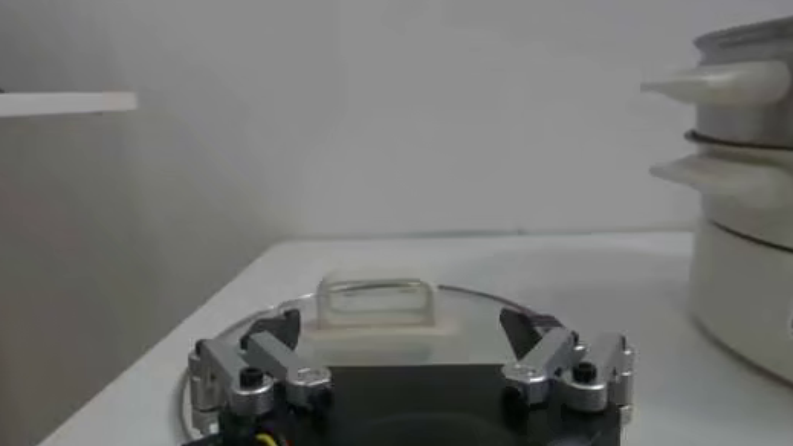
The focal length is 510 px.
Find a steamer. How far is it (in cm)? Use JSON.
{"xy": [784, 83], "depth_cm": 26.9}
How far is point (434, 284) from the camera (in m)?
0.527
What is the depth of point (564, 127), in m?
0.652
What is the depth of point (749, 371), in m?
0.322
